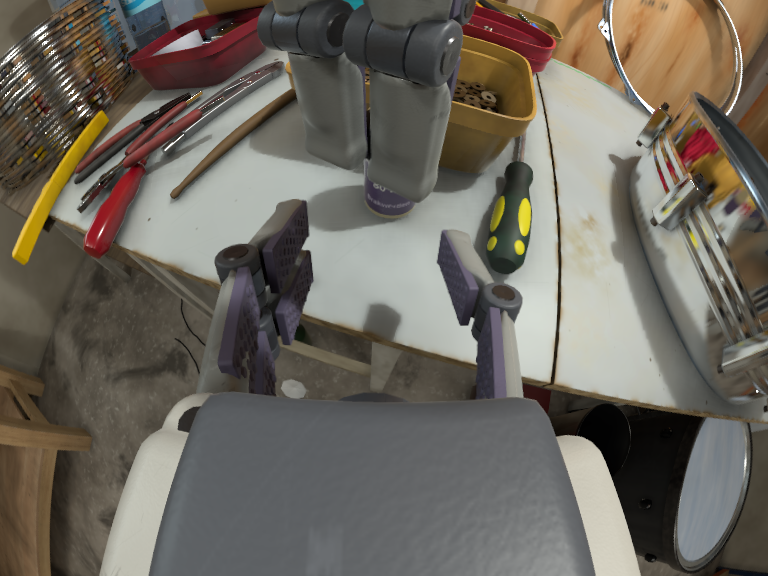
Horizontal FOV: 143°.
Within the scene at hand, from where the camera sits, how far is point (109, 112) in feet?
1.01

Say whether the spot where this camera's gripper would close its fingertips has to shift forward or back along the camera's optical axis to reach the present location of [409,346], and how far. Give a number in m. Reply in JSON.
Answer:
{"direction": "forward", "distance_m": 0.050}

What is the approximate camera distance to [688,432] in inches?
17.99

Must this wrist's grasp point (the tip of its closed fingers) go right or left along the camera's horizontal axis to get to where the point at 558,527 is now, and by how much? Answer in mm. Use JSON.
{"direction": "right", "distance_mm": 16}

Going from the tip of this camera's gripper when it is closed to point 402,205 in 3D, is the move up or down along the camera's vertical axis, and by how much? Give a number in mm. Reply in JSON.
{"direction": "up", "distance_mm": 45}

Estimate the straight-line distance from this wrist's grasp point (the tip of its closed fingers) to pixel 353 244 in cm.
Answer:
8.1

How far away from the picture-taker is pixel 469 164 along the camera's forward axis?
0.23 metres

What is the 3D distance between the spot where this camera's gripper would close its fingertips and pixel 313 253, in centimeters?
8.6

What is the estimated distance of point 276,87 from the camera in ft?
0.98

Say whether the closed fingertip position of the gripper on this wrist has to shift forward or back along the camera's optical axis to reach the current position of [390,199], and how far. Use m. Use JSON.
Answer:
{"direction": "forward", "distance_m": 0.064}

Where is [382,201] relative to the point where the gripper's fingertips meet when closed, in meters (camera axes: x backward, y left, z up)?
(-0.068, -0.003, 0.046)

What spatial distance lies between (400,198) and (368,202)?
27 mm

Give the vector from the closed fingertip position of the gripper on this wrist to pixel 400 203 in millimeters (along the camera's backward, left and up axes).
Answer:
(-69, -15, 45)

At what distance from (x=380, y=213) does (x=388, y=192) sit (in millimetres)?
24

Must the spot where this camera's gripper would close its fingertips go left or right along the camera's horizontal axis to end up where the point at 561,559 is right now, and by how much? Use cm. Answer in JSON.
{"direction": "right", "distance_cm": 1.6}

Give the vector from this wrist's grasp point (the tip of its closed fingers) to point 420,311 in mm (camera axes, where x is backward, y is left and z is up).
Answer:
(-59, -27, -26)

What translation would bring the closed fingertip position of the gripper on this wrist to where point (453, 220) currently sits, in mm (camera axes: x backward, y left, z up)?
(-90, -56, 39)

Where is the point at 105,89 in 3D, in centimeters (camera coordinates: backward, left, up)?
(-29.1, 48.3, 34.4)

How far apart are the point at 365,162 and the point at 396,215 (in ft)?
0.15

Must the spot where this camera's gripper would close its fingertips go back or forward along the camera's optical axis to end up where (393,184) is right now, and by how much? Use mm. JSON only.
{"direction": "back", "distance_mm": 44}
